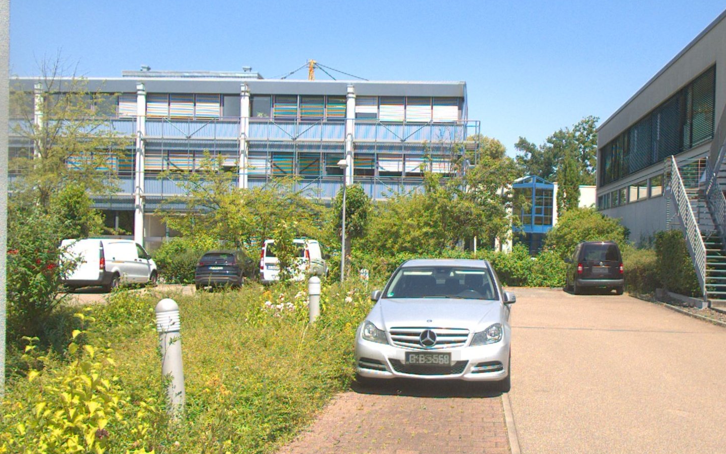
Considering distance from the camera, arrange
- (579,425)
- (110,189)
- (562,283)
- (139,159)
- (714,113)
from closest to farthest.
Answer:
1. (579,425)
2. (714,113)
3. (562,283)
4. (110,189)
5. (139,159)

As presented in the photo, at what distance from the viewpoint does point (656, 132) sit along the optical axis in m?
39.3

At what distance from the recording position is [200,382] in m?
6.66

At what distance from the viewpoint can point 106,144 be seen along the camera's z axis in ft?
134

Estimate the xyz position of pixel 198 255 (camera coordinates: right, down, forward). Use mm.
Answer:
(-6962, 1153, 35094)

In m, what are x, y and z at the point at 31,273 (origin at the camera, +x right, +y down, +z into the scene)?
(-6.29, 0.85, 15.89)

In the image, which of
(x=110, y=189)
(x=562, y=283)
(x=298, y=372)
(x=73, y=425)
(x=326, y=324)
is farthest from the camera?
(x=110, y=189)

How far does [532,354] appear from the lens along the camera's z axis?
41.0 feet

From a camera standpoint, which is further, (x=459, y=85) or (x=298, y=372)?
(x=459, y=85)

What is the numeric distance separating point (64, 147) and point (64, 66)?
422 cm

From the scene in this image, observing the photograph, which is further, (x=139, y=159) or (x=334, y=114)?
(x=334, y=114)

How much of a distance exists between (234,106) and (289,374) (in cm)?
4319

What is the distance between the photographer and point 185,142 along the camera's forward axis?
47380 millimetres

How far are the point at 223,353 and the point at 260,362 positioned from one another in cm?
77

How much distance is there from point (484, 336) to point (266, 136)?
127 ft

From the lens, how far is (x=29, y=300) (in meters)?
16.7

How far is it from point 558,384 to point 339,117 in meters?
43.7

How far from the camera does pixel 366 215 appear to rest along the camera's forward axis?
3140cm

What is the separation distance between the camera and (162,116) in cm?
4760

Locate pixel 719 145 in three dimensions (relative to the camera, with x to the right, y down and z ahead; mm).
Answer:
(10881, -2383, 24488)

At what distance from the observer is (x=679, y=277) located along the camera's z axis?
24314 mm

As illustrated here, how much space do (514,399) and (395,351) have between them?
4.52 ft

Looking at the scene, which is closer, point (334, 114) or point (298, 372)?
point (298, 372)
